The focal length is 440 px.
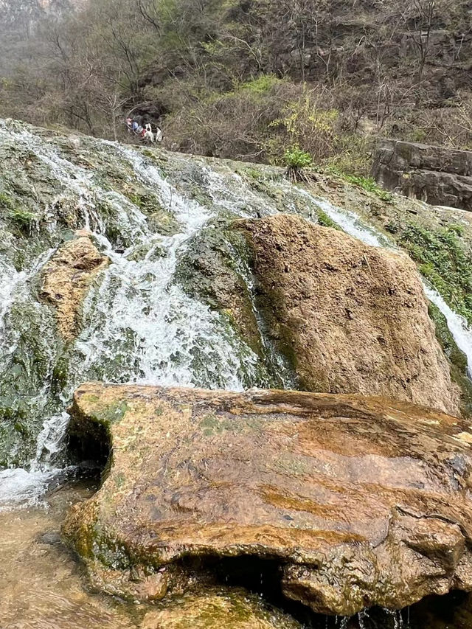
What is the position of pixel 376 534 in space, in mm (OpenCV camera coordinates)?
(772, 1208, 2410)

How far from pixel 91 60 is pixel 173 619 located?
28.8 m

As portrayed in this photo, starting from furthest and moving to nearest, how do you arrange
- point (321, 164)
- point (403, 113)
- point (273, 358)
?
point (403, 113), point (321, 164), point (273, 358)

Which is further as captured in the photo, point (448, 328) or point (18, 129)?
point (18, 129)

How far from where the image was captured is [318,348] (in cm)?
538

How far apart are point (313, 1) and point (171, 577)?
28.5 m

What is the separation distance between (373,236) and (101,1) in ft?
111

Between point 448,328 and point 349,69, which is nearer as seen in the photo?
point 448,328

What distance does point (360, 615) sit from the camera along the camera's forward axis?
2.44 metres

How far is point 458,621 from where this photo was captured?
2.54m

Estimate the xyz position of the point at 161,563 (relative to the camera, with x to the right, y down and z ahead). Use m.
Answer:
(-0.39, 1.29, 2.29)

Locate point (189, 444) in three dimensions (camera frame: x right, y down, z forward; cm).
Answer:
(-32, 89, 302)

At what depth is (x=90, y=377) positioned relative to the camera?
4512 millimetres

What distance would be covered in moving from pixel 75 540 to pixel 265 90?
2072cm

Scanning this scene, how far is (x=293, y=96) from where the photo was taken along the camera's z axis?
18.1 meters

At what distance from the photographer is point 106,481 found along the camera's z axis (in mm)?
2729

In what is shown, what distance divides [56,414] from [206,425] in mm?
1811

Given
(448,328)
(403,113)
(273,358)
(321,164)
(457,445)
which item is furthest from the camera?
(403,113)

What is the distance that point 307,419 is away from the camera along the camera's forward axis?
3.35 meters

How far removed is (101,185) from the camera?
760 cm

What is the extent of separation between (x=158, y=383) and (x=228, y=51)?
81.1 feet

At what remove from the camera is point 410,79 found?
20.9 meters
